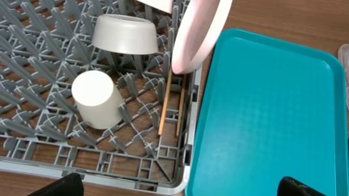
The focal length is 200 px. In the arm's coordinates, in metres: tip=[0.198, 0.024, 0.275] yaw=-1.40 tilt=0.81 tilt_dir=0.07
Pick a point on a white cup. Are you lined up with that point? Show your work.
White cup: pixel (96, 99)
Going straight down, the gripper lands at: (165, 185)
Offset right in the image ~ -0.099 m
Offset up in the image ~ 0.110 m
Image right, in the arm's axes = (cos(yaw), sin(yaw)) = (cos(-1.40), sin(-1.40)) = (0.170, -0.985)
Image up, in the arm's axes = (-sin(yaw), cos(yaw)) = (0.985, 0.170)
Move = offset right * image right + offset up * image up = -0.099 * (0.170, -0.985) + 0.110 * (0.985, 0.170) = (0.092, 0.116) m
Goal = tip + move = (0.198, 0.024) + (0.092, 0.116) = (0.290, 0.140) m
Length of the move = sqrt(0.092**2 + 0.116**2) = 0.148 m
Lined up (within 0.02 m)? 0.148 >= 0.02, so no
